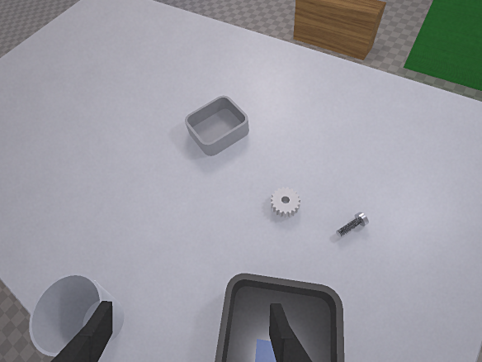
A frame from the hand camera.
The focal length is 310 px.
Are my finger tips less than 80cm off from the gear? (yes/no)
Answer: yes
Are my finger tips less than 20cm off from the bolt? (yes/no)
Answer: no
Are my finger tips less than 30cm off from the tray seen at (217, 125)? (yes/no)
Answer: no
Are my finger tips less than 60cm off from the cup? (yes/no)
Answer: yes
